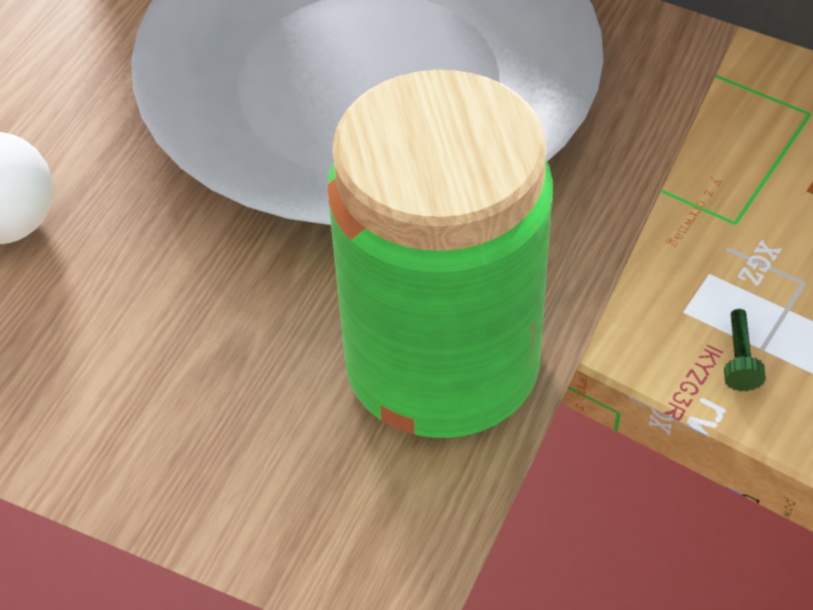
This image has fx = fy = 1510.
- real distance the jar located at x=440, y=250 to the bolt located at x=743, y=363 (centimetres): 14
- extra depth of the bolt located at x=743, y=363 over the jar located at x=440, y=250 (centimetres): 8
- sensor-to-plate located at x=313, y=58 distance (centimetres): 64
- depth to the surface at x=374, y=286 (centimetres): 47
